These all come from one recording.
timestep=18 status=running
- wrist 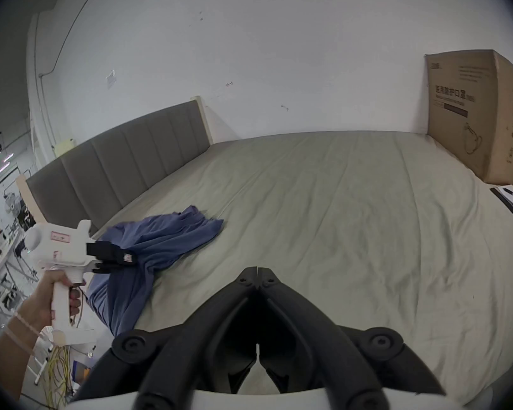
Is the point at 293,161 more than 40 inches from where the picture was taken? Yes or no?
No.
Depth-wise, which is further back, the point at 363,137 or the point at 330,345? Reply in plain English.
For the point at 363,137 versus the point at 330,345, the deeper object is the point at 363,137.
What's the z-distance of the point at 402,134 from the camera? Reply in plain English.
The point at 402,134 is at a depth of 28.3 inches.
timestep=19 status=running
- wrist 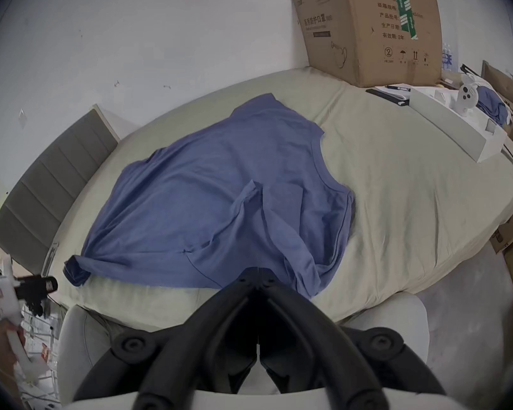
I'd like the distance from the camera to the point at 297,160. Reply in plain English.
Along the camera's viewing axis, the point at 297,160 is 12.4 inches out.
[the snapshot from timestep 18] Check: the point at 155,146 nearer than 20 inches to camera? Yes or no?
No.
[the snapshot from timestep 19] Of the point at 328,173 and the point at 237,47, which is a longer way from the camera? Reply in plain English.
Of the point at 328,173 and the point at 237,47, the one sitting further away is the point at 237,47.
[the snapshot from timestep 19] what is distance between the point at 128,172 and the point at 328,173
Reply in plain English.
The Euclidean distance from the point at 128,172 to the point at 328,173 measures 23.1 inches.
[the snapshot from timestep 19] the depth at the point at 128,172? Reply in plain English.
The distance between the lens and the point at 128,172 is 19.4 inches.
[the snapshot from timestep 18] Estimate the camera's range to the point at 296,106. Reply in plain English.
The point at 296,106 lies at roughly 37.6 inches from the camera.
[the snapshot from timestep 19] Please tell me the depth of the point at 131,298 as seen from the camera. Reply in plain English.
The depth of the point at 131,298 is 8.8 inches.
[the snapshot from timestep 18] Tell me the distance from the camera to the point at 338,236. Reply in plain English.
The point at 338,236 is at a depth of 13.0 inches.
